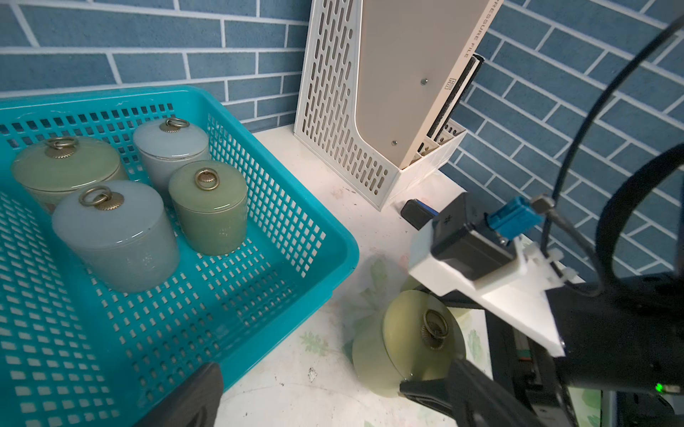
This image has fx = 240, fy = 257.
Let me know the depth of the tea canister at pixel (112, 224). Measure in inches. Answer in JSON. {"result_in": 8.3}
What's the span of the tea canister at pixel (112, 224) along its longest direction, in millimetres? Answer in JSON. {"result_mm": 109}
